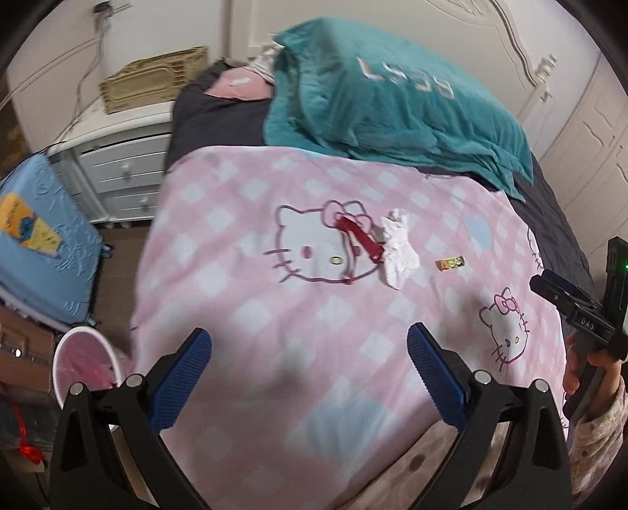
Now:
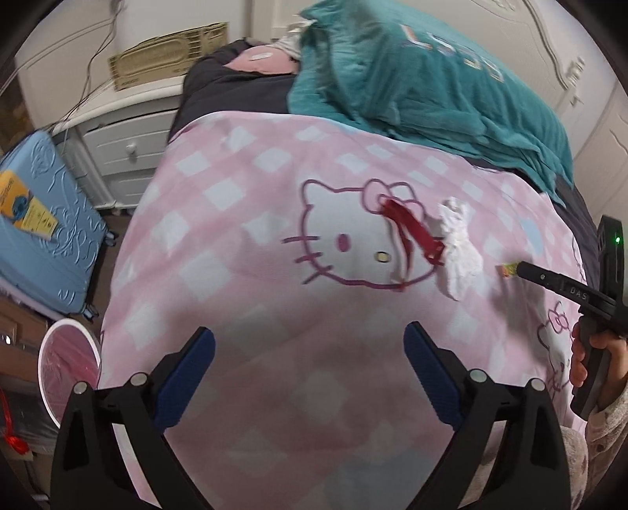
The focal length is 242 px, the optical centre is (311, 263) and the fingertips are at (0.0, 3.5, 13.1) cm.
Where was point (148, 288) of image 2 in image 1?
[172, 292]
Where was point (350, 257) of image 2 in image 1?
[312, 262]
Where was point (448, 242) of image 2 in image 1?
[388, 246]
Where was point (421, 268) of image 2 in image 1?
[366, 266]
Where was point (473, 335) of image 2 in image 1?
[410, 314]
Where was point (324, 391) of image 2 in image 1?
[297, 363]
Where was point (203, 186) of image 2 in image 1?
[203, 212]
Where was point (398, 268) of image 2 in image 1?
[348, 267]
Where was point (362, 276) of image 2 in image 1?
[321, 275]
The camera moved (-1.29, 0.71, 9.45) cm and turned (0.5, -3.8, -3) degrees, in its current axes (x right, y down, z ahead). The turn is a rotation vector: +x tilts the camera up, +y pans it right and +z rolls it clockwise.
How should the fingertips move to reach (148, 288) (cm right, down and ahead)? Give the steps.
Same point in image 1: (172, 292)
Lens distortion: too large to triangulate
Depth ≈ 17.7 cm
Right of the camera ≈ -14.3 cm
Down from the camera ≈ 2.2 cm
From the fingertips = (right, down, depth) - fingertips = (-14.3, 2.2, 17.7) - (0.0, 3.5, 13.1) = (-14.3, -1.3, 4.6) cm
Between the fingers? no
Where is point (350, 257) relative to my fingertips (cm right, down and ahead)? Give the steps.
Same point in image 1: (312, 262)
Lens distortion: small
Corrected for the turn = (312, 262) rotated by (-0.5, 3.8, 3) degrees = (328, 265)
Disparity in x = 328 - 350 = -22 px
Pixels from centre = 328 - 311 = 17 px
Depth = (focal length × move right - pixels from centre × move ahead) / disparity = (242 × (-1.29) - 17 × 9.45) / (-22) = (-312.18 - 160.65) / (-22) = -472.83 / (-22) = 21.5 cm
Right of the camera = (x - centre x) × depth / focal length = (350 - 311) × 21.5 / 242 = 3.5 cm
Down from the camera = (y - centre y) × depth / focal length = (257 - 263) × 21.5 / 242 = -0.5 cm
From the fingertips = (right, down, depth) - fingertips = (3.5, -0.5, 21.5) - (0.0, 3.5, 13.1) = (3.5, -4.0, 8.4) cm
Between the fingers? no
